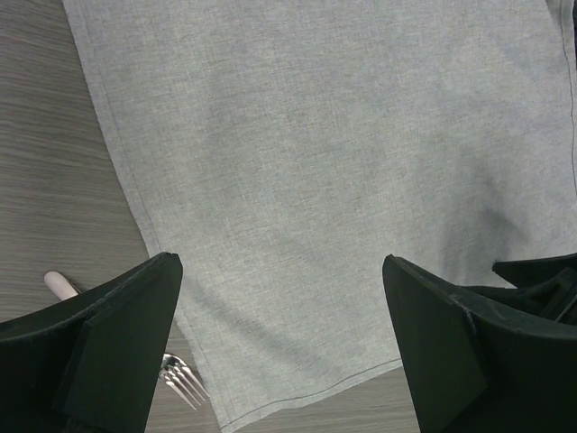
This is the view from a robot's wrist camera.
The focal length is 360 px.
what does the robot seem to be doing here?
it looks like it's handling or laying out a grey cloth, though the exact task isn't clear.
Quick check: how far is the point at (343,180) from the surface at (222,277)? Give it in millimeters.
143
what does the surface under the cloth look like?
it has a streaky wood-grain pattern in greyish brown.
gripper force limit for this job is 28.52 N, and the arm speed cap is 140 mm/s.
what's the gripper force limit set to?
28.52 N
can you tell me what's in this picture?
a grey cloth is spread on a brownish wood-grain surface, with a fork at the lower left, two dark gripper fingers at the bottom, and something black at the right edge.
